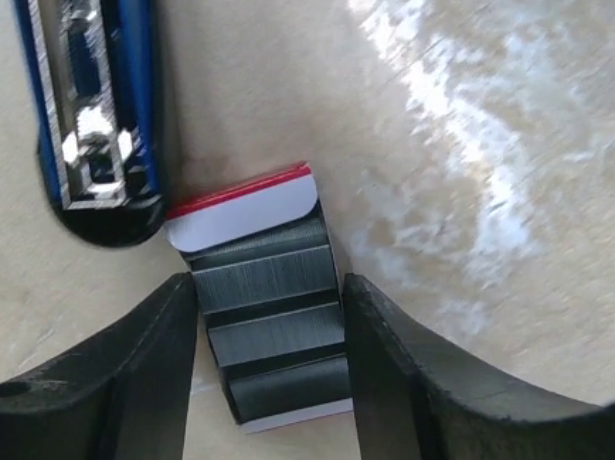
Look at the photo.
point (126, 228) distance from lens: 0.119 meters
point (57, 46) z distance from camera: 0.103 meters
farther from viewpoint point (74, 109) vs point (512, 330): point (512, 330)
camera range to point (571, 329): 0.163 meters
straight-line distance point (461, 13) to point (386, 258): 0.064 meters
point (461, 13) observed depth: 0.132 meters
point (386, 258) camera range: 0.152 meters
